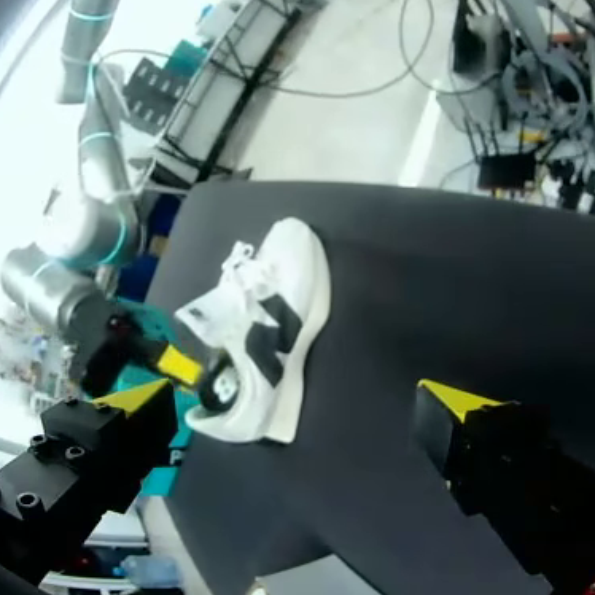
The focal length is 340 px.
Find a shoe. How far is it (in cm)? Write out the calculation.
Pixel: (266, 314)
Edge pixels: (182, 308), (311, 344)
Span in pixels = √((311 - 182)² + (344 - 308)²) = 134 px
True span ≈ 15.0 cm
Depth = focal length × true span / span in pixels = 340 × 15.0 / 134 = 38.1 cm
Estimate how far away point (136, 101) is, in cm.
234.8
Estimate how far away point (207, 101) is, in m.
3.094
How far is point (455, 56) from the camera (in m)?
0.826
